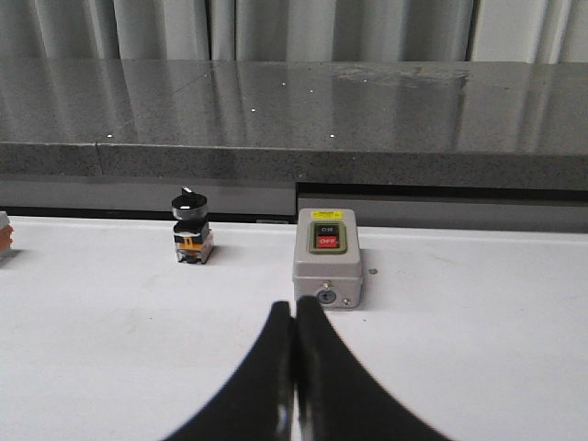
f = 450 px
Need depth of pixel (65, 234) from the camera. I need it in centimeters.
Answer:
51.9 cm
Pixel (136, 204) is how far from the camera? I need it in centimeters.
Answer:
54.6 cm
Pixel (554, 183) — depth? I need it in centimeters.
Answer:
48.0 cm
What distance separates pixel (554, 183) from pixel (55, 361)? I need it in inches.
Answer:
19.5 in
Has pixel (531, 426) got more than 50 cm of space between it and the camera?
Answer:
No
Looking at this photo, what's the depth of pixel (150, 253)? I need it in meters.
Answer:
0.483 m
